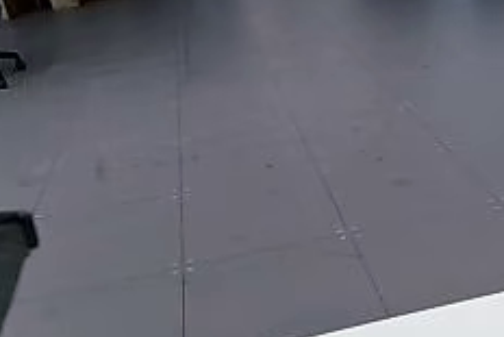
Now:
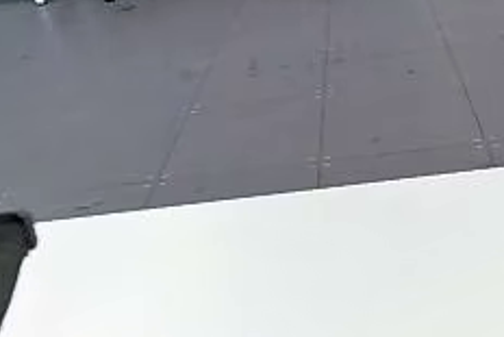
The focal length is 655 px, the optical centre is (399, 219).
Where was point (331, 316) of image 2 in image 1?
out of view
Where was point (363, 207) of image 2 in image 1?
out of view
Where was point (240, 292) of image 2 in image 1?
out of view
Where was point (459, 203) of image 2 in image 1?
out of view
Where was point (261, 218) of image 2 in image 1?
out of view
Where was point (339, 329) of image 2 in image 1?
out of view
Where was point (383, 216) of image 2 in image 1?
out of view
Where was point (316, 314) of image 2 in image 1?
out of view
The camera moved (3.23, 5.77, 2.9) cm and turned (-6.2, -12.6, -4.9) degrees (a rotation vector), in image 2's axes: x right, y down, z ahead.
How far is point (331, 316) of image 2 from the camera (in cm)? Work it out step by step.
In image 1: out of view, so can't triangulate
Estimated depth: about 35.4 cm
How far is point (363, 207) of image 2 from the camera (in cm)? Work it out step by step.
In image 1: out of view, so can't triangulate
Estimated depth: about 44.8 cm
